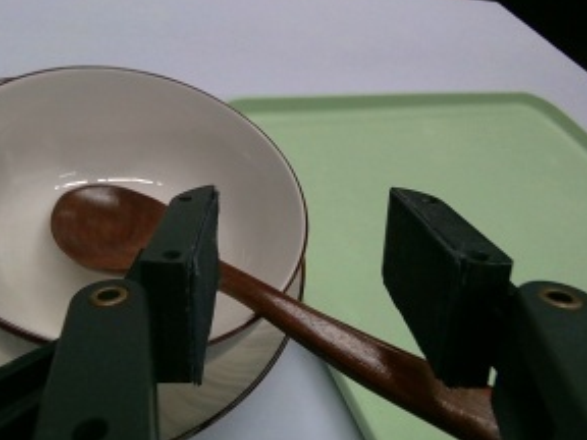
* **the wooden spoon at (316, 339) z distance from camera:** 0.099 meters
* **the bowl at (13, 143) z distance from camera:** 0.153 meters
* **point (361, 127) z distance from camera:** 0.337 meters
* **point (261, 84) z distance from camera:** 0.334 meters
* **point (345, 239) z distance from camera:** 0.260 meters
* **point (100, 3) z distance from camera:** 0.330 meters
